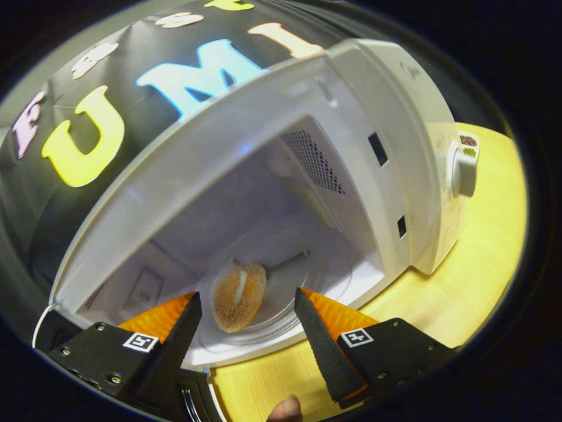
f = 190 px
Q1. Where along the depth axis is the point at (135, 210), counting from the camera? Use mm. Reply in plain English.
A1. Around 70 mm.

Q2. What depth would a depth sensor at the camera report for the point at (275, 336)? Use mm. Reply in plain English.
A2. About 162 mm from the camera.

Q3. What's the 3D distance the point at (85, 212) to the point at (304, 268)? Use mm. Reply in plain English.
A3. I get 585 mm.

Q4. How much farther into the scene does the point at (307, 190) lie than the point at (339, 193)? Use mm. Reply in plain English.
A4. 71 mm, approximately.

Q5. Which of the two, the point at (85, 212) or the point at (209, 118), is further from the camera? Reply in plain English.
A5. Looks like the point at (85, 212).

